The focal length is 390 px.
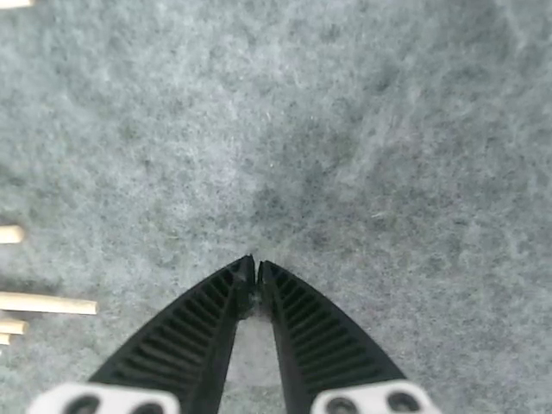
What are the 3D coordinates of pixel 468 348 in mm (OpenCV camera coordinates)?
(67, 52, 143)

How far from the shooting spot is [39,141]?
123 mm

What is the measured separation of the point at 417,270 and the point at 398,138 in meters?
0.05

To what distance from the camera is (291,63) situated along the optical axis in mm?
117

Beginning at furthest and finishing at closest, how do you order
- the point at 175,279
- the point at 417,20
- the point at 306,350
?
the point at 175,279 → the point at 417,20 → the point at 306,350

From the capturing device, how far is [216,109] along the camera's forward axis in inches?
4.76

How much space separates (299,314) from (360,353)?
0.064 ft

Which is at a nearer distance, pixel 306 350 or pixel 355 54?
pixel 306 350

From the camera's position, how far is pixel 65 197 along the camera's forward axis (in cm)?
12.8

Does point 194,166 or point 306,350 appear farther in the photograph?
point 194,166

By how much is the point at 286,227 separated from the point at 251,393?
6.8 cm

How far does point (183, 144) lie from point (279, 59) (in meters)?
0.04

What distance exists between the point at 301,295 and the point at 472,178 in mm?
67

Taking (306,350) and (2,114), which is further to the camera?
(2,114)

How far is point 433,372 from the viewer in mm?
146

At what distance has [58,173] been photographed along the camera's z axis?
126 millimetres

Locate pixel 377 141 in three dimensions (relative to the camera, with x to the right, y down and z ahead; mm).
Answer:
(29, -21, 122)

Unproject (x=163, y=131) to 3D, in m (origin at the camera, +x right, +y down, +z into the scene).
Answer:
(-0.039, -0.024, 0.123)

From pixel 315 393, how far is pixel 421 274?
0.07m

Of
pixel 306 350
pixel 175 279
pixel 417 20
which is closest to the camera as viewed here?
pixel 306 350

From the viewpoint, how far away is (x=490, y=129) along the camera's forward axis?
0.12 metres

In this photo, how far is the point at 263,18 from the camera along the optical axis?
114 mm

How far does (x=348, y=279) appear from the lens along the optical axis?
135mm
